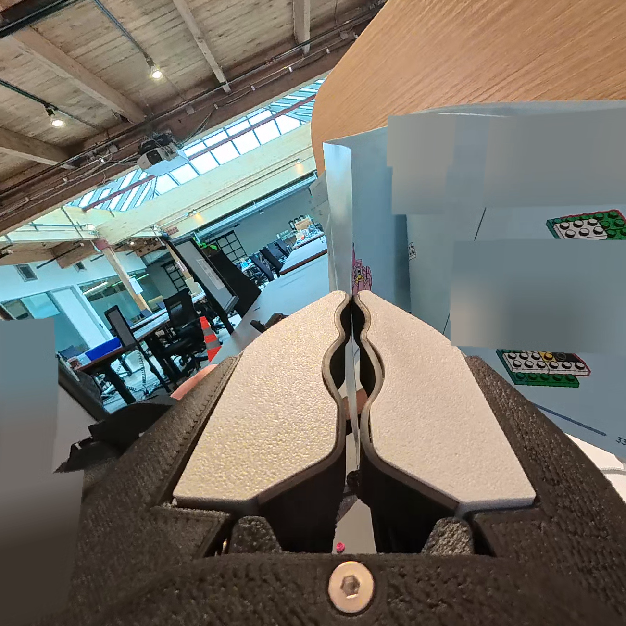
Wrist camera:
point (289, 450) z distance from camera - 71 mm
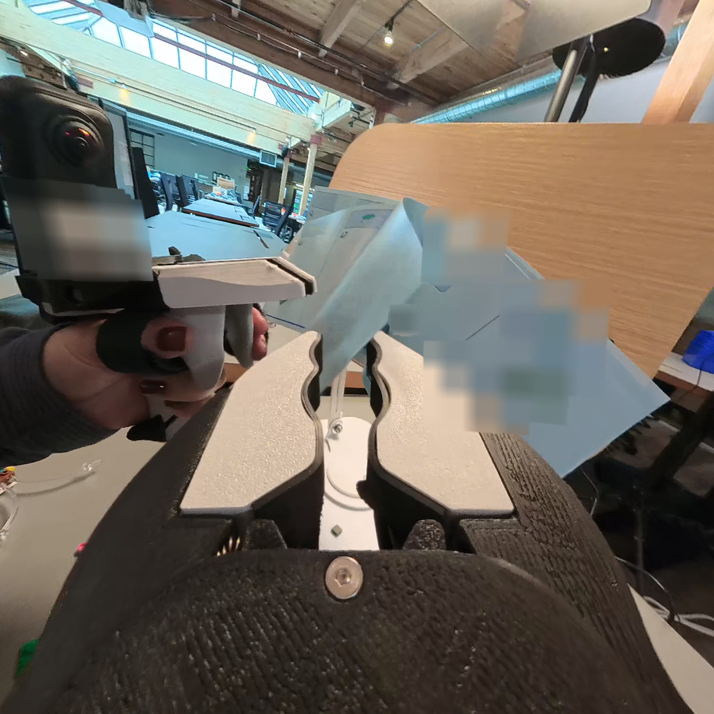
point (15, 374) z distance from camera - 156 mm
